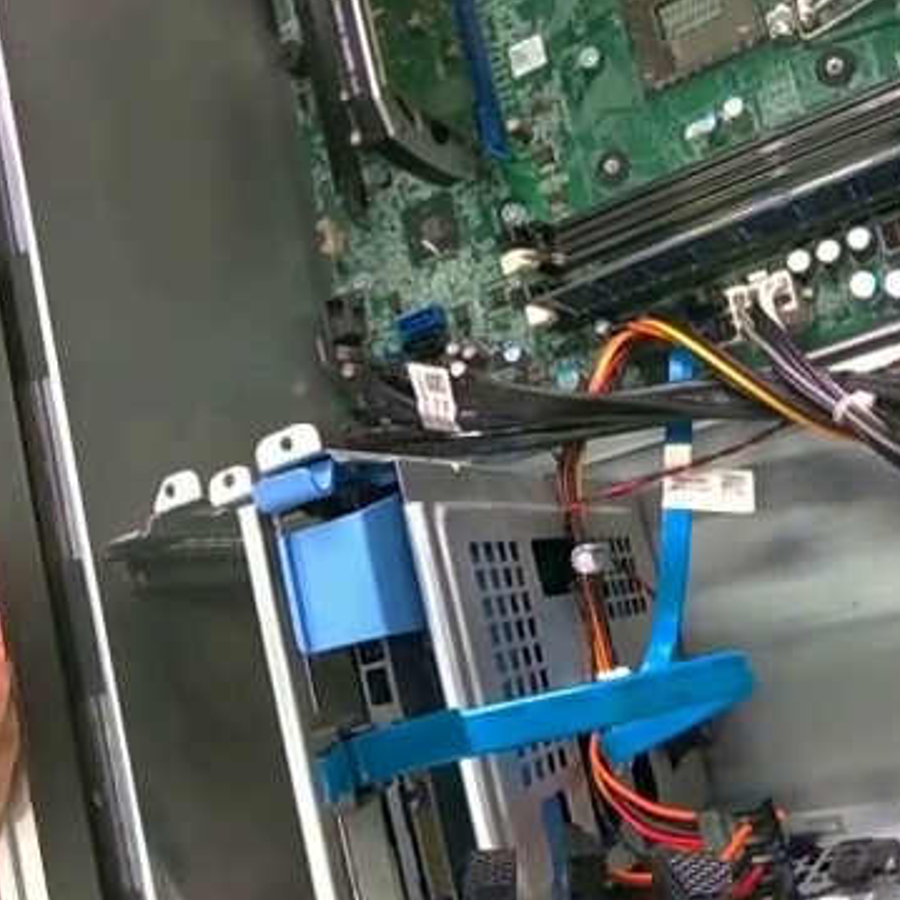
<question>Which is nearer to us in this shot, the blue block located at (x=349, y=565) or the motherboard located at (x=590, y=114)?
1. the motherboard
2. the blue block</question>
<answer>2.</answer>
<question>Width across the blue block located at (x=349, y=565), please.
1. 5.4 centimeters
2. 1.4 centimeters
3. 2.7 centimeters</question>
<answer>3.</answer>
